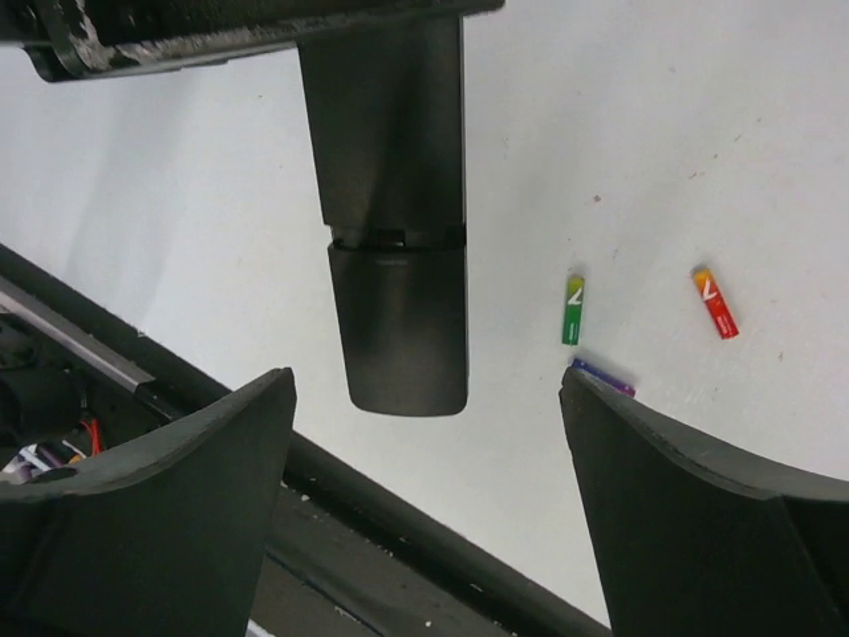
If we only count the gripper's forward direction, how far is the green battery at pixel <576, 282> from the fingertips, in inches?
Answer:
5.7 in
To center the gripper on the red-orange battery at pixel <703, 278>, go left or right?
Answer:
right
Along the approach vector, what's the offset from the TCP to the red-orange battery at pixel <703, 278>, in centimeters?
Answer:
13.2 cm
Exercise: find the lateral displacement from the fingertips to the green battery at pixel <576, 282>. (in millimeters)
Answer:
94 mm to the right
